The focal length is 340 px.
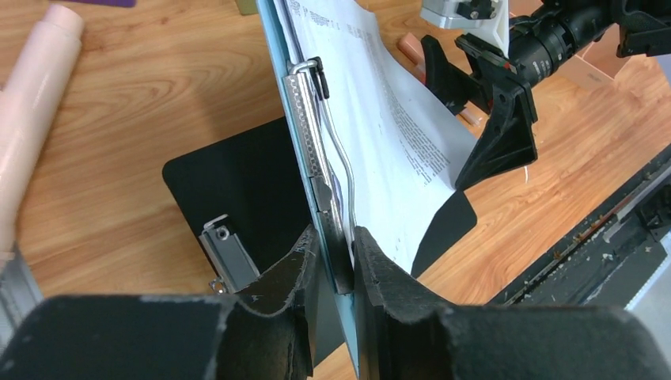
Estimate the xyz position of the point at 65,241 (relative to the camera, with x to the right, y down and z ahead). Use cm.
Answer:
(-22.3, 3.9, 27.3)

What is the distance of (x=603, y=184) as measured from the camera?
0.574 meters

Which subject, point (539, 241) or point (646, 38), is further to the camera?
point (539, 241)

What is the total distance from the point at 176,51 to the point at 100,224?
0.180 metres

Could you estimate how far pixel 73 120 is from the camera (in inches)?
11.49

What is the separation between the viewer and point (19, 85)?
258mm

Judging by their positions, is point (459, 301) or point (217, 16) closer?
point (217, 16)

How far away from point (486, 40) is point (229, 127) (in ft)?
0.824

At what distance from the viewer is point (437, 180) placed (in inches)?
14.25

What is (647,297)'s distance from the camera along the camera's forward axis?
55.5 centimetres

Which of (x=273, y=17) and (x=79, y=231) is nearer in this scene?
(x=273, y=17)

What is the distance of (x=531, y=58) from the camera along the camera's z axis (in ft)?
0.986

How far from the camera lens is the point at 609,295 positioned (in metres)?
0.517

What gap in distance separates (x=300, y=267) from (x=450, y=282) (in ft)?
1.171

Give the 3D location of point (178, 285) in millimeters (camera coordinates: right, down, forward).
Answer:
(-143, 81, 299)

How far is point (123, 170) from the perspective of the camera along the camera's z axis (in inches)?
11.78

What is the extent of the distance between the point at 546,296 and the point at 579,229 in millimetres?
135
